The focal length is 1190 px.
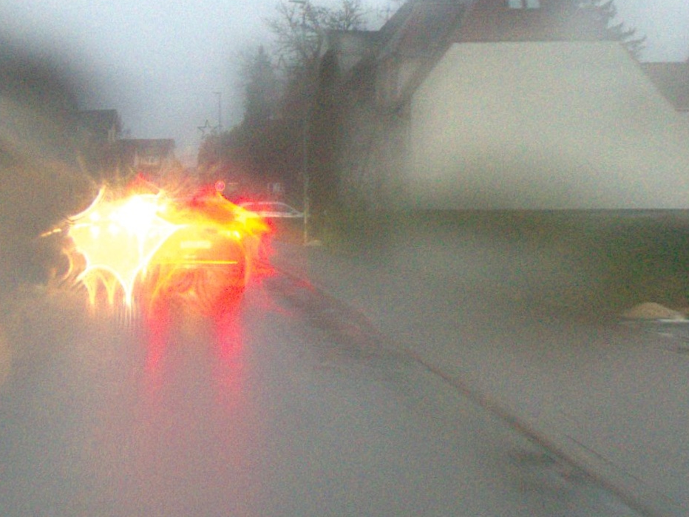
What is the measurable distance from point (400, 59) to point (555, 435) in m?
36.7

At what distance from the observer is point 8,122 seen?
50068 millimetres

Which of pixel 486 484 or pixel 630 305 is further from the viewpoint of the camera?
pixel 630 305

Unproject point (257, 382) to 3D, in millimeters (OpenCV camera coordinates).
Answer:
(-778, 1059, 10700)

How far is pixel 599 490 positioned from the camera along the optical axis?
22.8 feet

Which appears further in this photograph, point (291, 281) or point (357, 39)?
point (357, 39)

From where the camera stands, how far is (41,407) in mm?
9025

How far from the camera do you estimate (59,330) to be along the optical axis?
47.8ft

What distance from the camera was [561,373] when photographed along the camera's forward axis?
10.9 meters

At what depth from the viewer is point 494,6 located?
43.6m

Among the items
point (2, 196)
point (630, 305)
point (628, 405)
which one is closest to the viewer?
point (628, 405)

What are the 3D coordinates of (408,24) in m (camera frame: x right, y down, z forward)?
(2.42, -8.44, 45.18)

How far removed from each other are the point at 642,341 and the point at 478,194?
30.4m

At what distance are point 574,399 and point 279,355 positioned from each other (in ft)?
12.5

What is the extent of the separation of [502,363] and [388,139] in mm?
35246

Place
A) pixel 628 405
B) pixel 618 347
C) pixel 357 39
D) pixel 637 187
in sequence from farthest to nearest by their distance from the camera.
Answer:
pixel 357 39 → pixel 637 187 → pixel 618 347 → pixel 628 405

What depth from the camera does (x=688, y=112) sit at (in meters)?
43.1

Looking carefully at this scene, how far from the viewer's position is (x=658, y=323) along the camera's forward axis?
1428cm

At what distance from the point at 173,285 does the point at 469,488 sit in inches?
531

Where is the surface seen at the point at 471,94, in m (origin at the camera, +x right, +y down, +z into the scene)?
(4.48, -5.56, 42.68)

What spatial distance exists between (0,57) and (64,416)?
1698 inches

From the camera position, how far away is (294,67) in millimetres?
42889

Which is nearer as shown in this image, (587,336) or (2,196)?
(587,336)
